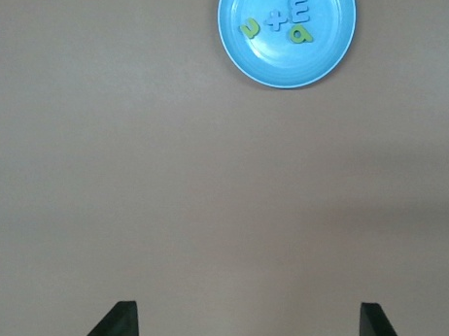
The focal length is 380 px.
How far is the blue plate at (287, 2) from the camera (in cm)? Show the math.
Real size: about 19.9 cm
Opposite edges: (218, 16), (355, 16)
Size in pixels = 355 - 218 = 137 px
Distance = focal length * real size / size in pixels = 380 * 19.9 / 137 = 55.2 cm
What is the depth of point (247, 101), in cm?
59.1
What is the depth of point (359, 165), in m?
0.605
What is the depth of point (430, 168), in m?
0.602
